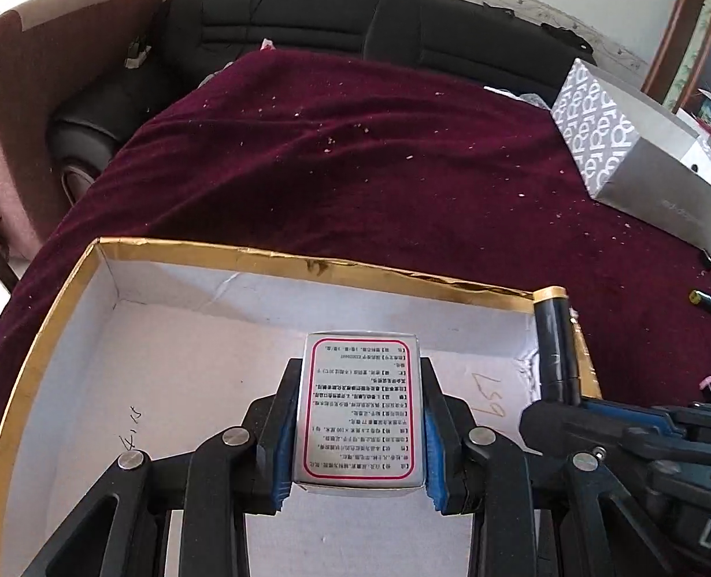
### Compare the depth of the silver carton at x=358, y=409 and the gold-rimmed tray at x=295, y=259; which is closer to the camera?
silver carton

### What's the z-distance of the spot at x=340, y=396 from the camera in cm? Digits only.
9

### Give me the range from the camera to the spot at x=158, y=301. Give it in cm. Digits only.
15

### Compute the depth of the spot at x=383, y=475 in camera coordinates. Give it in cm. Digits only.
8

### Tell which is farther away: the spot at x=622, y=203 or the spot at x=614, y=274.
spot at x=622, y=203

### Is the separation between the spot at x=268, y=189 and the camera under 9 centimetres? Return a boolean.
False

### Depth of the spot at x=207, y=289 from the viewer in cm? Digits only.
15

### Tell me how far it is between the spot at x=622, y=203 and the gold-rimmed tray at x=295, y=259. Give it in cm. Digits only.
36

